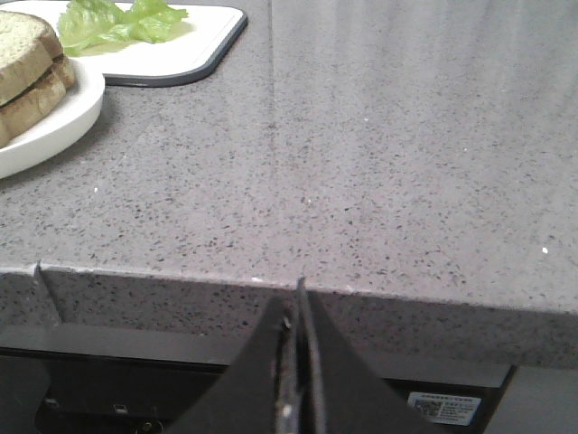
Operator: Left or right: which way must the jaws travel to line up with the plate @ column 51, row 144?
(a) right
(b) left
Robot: (b)
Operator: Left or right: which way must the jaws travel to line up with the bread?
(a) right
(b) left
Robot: (b)
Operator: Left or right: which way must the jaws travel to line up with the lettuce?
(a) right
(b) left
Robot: (b)
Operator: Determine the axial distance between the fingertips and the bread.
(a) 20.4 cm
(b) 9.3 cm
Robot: (a)
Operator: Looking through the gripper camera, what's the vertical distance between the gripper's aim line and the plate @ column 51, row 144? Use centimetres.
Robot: 1.4 cm up.
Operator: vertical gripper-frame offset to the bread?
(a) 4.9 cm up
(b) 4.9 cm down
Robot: (a)
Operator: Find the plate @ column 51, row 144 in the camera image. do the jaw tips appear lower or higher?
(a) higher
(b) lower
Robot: (b)
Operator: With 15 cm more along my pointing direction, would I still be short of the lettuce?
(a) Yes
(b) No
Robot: (a)
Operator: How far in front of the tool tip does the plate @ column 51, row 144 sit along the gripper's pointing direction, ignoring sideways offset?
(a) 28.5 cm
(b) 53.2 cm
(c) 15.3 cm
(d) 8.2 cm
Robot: (c)
